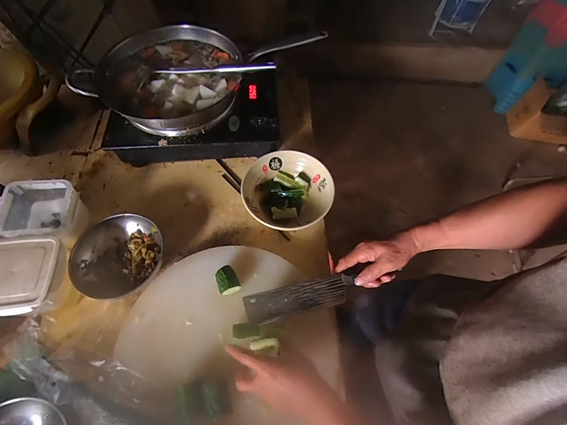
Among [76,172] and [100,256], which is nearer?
[100,256]

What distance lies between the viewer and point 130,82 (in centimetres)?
66.1

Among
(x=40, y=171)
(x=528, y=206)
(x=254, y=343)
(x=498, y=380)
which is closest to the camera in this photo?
(x=498, y=380)

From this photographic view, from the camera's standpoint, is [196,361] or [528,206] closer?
[528,206]

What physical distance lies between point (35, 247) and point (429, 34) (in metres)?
2.639

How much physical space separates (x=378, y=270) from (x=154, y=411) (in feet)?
1.333

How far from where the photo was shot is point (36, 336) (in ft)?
1.728

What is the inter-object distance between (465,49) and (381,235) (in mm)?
1595

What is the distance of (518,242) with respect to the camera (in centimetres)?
40.9

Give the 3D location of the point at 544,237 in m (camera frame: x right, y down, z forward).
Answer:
(0.363, 0.034, 0.390)

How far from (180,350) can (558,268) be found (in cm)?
52.6

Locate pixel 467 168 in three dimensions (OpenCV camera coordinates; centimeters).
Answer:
(115.9, -27.5, 176.7)

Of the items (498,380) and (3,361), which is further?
(3,361)

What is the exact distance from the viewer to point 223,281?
0.525m

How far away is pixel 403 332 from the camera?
50.4 centimetres

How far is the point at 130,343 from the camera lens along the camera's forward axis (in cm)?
49.2

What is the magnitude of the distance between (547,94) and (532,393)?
2392 millimetres

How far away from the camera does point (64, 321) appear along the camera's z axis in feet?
1.789

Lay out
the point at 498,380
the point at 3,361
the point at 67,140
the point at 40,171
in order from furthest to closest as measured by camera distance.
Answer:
the point at 67,140
the point at 40,171
the point at 3,361
the point at 498,380

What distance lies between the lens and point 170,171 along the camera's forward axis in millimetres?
734

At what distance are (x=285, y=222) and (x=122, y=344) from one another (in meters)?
0.374

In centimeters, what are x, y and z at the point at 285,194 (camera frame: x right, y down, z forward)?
(0.4, -4.1, 65.2)

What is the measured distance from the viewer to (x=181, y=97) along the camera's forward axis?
646 mm
